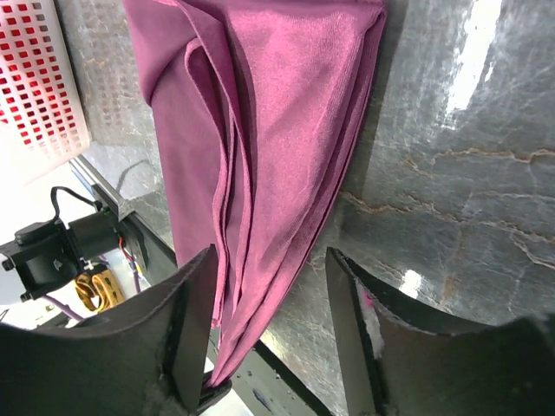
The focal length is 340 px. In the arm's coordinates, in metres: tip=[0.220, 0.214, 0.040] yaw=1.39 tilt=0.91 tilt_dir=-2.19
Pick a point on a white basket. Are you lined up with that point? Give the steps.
White basket: pixel (43, 127)
Going straight down, the gripper lands at: (303, 239)
Offset right in the picture ≈ -0.394 m
Offset up in the picture ≈ -0.023 m (as if seen from straight overhead; perspective puts the point's pixel above the landing spot)
Picture right, in the arm's axes = (cos(yaw), sin(yaw)) = (cos(1.39), sin(1.39)) = (0.180, 0.984)
Picture up, in the arm's axes = (-sin(yaw), cos(yaw)) = (-0.984, 0.180)
Move = offset right × picture right + offset up × picture up = -0.394 × (0.180, 0.984) + (-0.023) × (-0.984, 0.180) = (-0.048, -0.392) m
New position = tip + move = (0.220, 0.214) + (-0.048, -0.392) = (0.172, -0.178) m
Distance to move = √((-0.048)² + (-0.392)²) = 0.395 m
Lined up (within 0.02 m)? 0.395 ≥ 0.02, so no
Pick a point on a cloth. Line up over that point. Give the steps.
Cloth: pixel (255, 86)
Going straight down, the gripper lands at: (303, 239)
Offset right in the picture ≈ -0.034 m
Offset up in the picture ≈ 0.065 m
Picture right, in the arm's axes = (cos(yaw), sin(yaw)) = (cos(1.39), sin(1.39)) = (0.180, 0.984)
Picture up, in the arm's axes = (-sin(yaw), cos(yaw)) = (-0.984, 0.180)
Move = offset right × picture right + offset up × picture up = -0.034 × (0.180, 0.984) + 0.065 × (-0.984, 0.180) = (-0.070, -0.022) m
New position = tip + move = (0.220, 0.214) + (-0.070, -0.022) = (0.150, 0.192) m
Distance to move = √((-0.070)² + (-0.022)²) = 0.073 m
Already lined up (within 0.02 m)? 0.073 ≥ 0.02, so no
